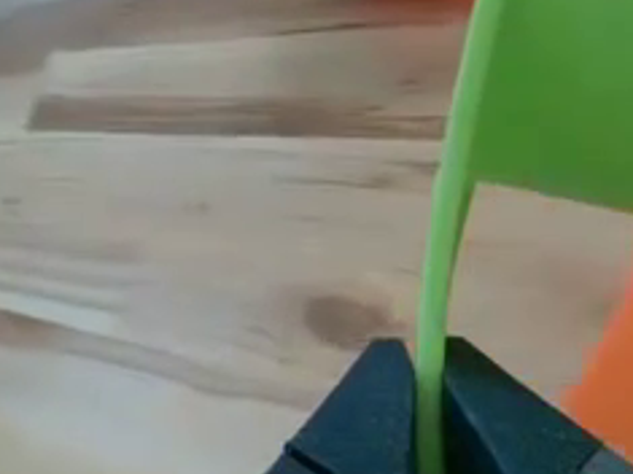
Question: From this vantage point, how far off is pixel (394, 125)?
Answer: It's roughly 306 millimeters from the lens.

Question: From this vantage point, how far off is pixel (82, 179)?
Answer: It's roughly 400 millimeters from the lens.

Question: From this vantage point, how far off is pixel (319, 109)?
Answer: It's roughly 329 millimeters from the lens.

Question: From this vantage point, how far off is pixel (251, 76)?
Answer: It's roughly 356 millimeters from the lens.

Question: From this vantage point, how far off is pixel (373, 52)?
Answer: It's roughly 322 millimeters from the lens.

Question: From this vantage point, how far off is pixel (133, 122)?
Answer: It's roughly 394 millimeters from the lens.

